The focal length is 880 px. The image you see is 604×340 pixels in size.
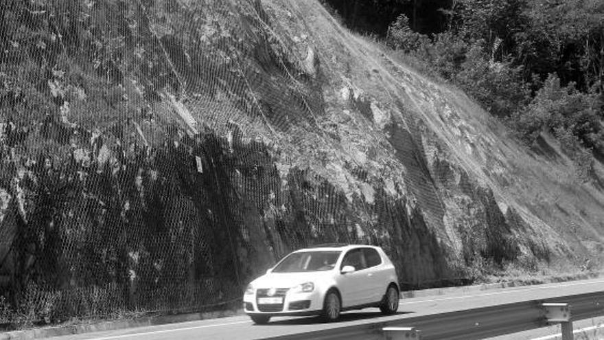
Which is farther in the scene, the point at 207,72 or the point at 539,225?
the point at 539,225

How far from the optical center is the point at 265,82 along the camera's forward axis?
1009 inches

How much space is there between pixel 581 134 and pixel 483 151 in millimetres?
14574

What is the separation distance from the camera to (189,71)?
2314 cm

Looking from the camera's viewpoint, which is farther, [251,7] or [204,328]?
[251,7]

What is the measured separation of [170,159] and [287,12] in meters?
12.3

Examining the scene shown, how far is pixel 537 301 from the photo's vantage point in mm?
10586

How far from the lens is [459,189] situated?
3203 centimetres

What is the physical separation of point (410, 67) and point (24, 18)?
2580 cm

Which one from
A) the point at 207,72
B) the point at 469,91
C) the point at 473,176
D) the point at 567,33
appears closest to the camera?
the point at 207,72

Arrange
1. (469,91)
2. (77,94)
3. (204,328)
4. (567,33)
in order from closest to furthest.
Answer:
(204,328)
(77,94)
(469,91)
(567,33)

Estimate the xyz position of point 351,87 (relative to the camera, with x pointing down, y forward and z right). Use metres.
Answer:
(-2.78, 29.83, 1.66)

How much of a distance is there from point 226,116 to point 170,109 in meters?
2.03

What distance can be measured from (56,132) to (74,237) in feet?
7.80

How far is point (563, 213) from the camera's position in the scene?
41.0 metres

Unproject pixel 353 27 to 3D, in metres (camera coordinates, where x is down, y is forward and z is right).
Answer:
(-7.49, 46.59, 2.73)

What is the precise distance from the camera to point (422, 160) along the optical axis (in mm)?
31469

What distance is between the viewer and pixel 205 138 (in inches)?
832

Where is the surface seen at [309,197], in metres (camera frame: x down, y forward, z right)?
(0.72, 23.34, 0.19)

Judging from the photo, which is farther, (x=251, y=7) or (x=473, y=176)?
(x=473, y=176)

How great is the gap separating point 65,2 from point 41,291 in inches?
318

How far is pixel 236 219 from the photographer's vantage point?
20828mm

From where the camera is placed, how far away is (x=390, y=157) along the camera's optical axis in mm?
28547
